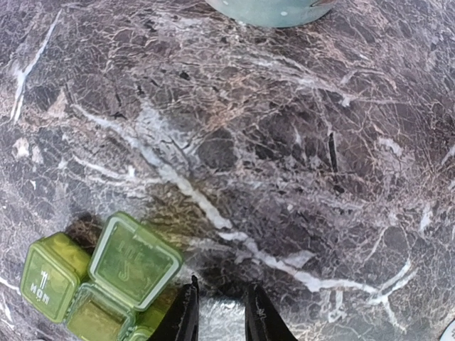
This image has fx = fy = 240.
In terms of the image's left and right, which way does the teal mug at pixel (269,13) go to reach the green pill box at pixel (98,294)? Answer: left
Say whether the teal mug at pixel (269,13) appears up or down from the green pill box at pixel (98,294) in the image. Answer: up
